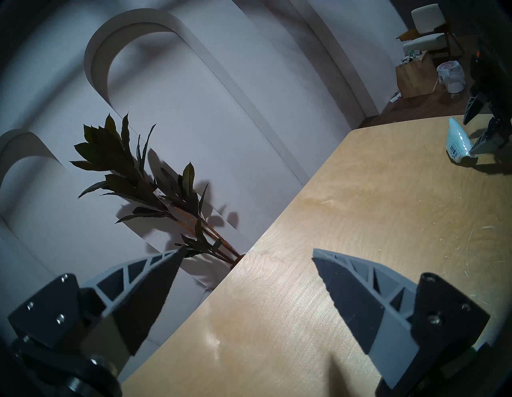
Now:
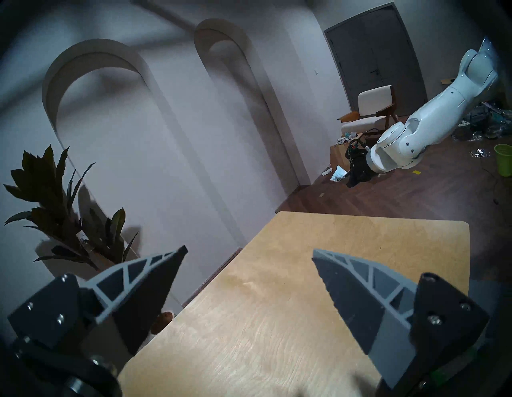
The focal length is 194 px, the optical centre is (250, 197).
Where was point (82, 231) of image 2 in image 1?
[158, 189]
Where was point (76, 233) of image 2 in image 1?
[153, 191]
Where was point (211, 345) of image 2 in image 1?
[295, 262]
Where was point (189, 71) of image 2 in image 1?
[224, 15]
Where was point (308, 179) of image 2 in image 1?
[375, 109]
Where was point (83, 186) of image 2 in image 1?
[150, 149]
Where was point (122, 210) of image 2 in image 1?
[190, 165]
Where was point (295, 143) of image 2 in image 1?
[355, 68]
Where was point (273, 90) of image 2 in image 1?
[318, 15]
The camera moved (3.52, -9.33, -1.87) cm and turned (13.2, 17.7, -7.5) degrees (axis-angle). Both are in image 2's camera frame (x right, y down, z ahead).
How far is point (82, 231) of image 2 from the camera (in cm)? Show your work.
In image 1: (158, 189)
Lens distortion: too large to triangulate
Depth by eye ≈ 95.5 cm
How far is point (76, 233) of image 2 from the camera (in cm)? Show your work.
In image 1: (153, 191)
Lens distortion: too large to triangulate
Depth by eye ≈ 90.9 cm
